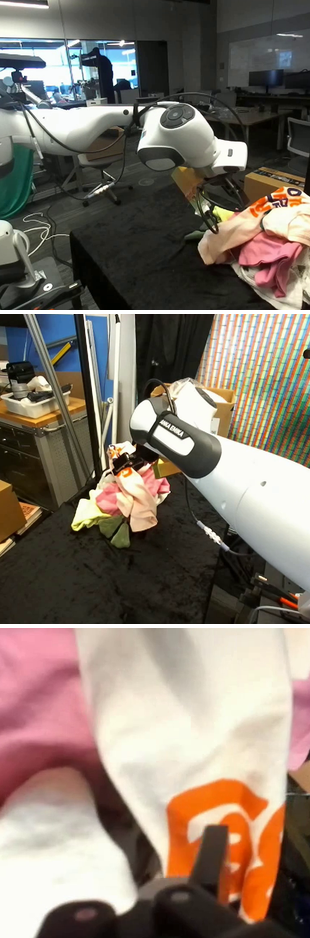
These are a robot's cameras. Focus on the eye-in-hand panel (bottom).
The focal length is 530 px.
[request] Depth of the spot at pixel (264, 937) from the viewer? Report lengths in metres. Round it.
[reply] 0.09 m
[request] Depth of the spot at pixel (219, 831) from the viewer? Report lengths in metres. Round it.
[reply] 0.15 m
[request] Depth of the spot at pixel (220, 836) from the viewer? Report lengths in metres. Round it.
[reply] 0.15 m
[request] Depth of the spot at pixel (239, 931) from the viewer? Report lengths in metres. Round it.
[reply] 0.10 m
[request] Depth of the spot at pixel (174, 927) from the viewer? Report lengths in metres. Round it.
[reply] 0.11 m
